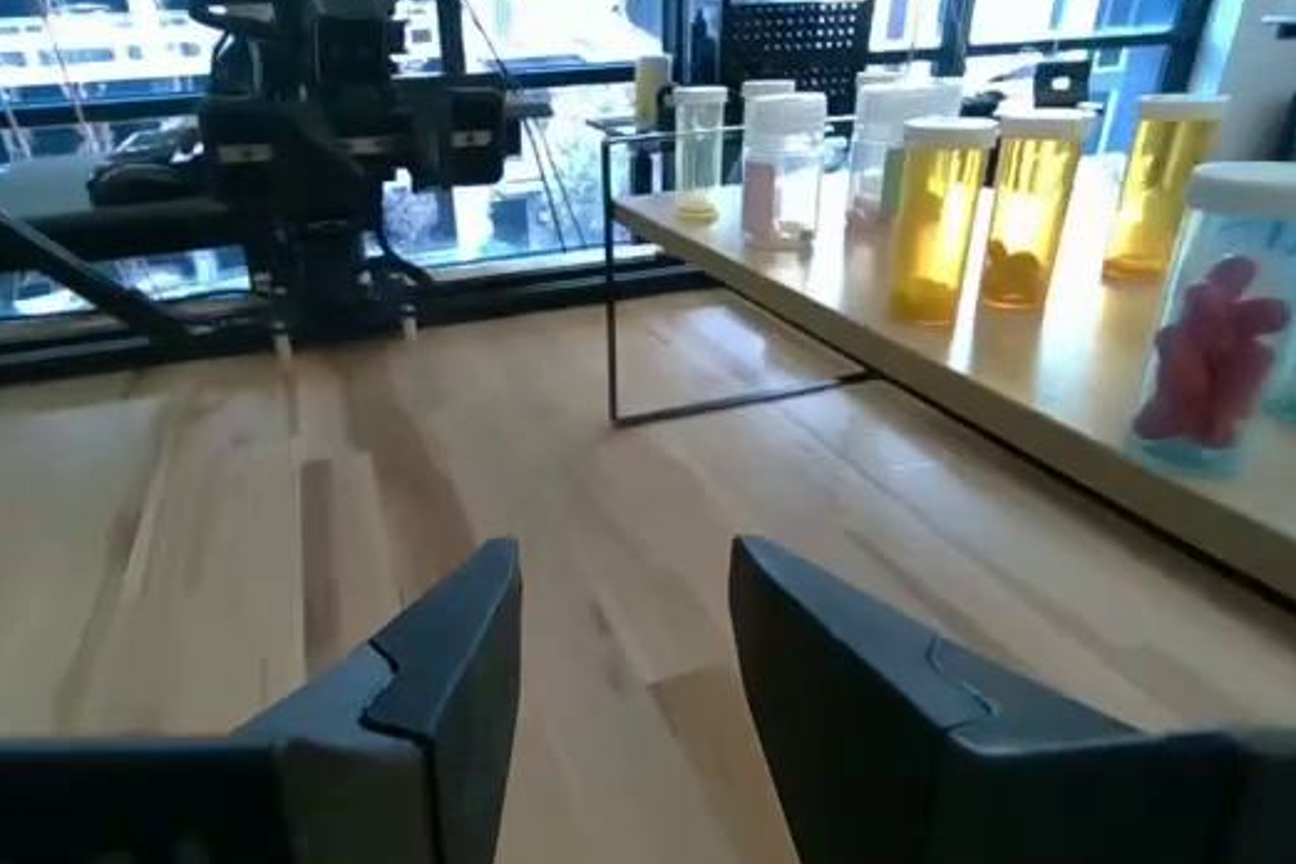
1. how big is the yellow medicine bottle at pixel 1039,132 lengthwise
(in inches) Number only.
2.5
